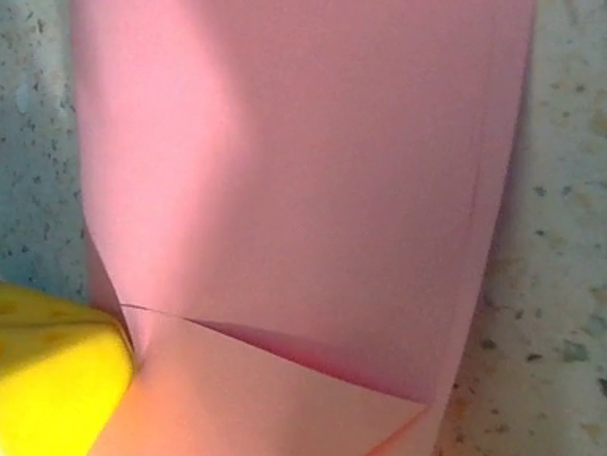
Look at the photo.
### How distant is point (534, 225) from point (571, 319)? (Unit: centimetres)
1.3

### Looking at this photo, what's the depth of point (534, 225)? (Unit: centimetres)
8.3

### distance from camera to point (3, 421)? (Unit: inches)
4.2

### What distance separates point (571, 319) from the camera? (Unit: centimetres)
8.1

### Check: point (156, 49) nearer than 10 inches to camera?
yes

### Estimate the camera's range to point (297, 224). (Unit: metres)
0.107

